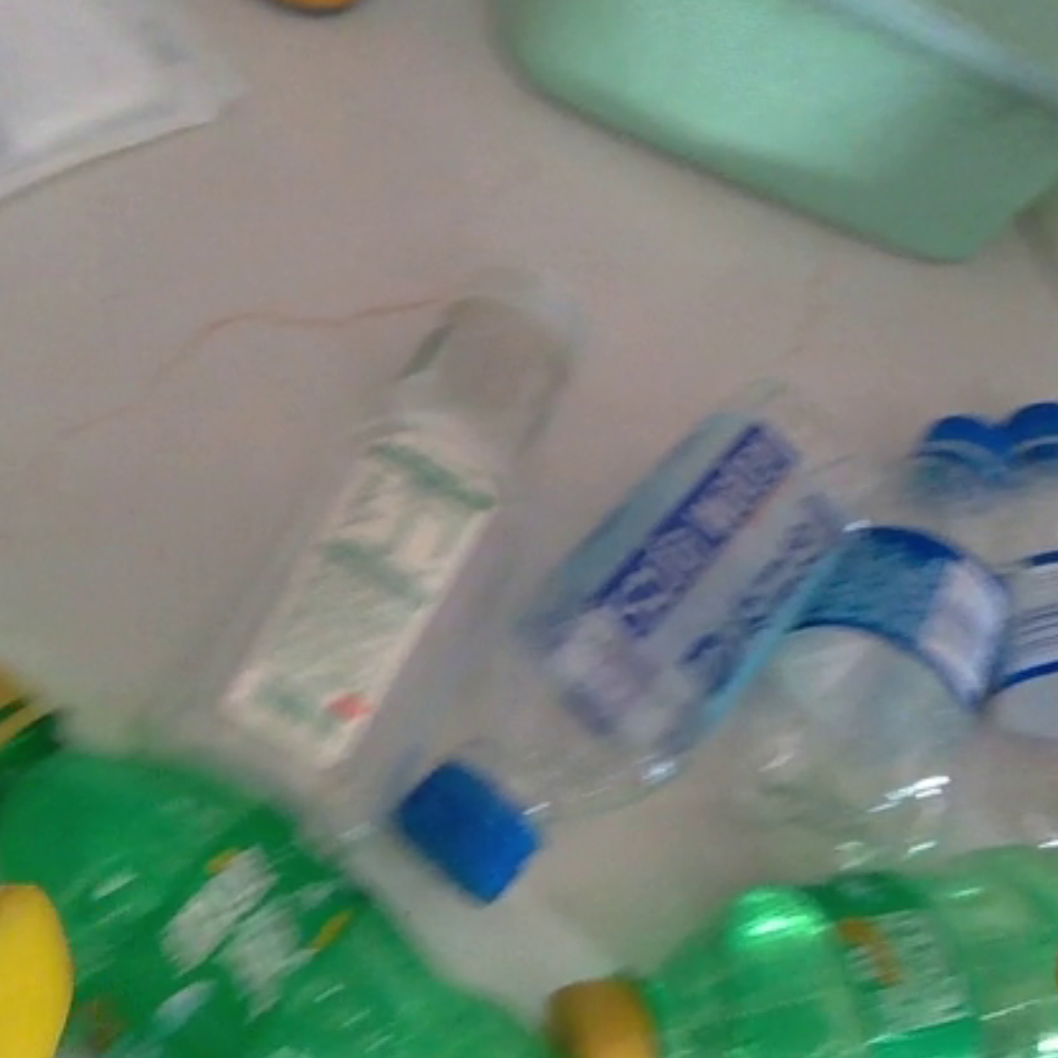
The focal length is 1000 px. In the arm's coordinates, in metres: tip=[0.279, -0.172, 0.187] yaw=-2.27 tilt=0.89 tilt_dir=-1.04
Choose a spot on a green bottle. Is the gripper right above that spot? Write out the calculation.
Green bottle: pixel (252, 995)
Where the gripper would land: (342, 949)
Error right in the picture ≈ -0.017 m
Error up in the picture ≈ -0.008 m
Picture right, in the arm's axes = (cos(yaw), sin(yaw)) = (cos(-2.27), sin(-2.27)) = (-0.644, -0.765)
Picture up, in the arm's axes = (-sin(yaw), cos(yaw)) = (0.765, -0.644)
Move = error right * picture right + error up * picture up = -0.017 * (-0.644, -0.765) + (-0.008) * (0.765, -0.644) = (0.005, 0.018) m
New position = tip + move = (0.279, -0.172) + (0.005, 0.018) = (0.284, -0.154) m
Distance to move = sqrt(0.005^2 + 0.018^2) = 0.019 m
Lined up (within 0.02 m)? 0.019 < 0.02, so yes
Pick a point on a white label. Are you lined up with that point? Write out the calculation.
White label: pixel (404, 526)
Where the gripper would land: (342, 949)
Error right in the picture ≈ 0.008 m
Error up in the picture ≈ 0.089 m
Picture right, in the arm's axes = (cos(yaw), sin(yaw)) = (cos(-2.27), sin(-2.27)) = (-0.644, -0.765)
Picture up, in the arm's axes = (-sin(yaw), cos(yaw)) = (0.765, -0.644)
Move = error right * picture right + error up * picture up = 0.008 * (-0.644, -0.765) + 0.089 * (0.765, -0.644) = (0.063, -0.063) m
New position = tip + move = (0.279, -0.172) + (0.063, -0.063) = (0.342, -0.235) m
Distance to move = sqrt(0.063^2 + (-0.063)^2) = 0.089 m
Lined up (within 0.02 m)? 0.089 >= 0.02, so no
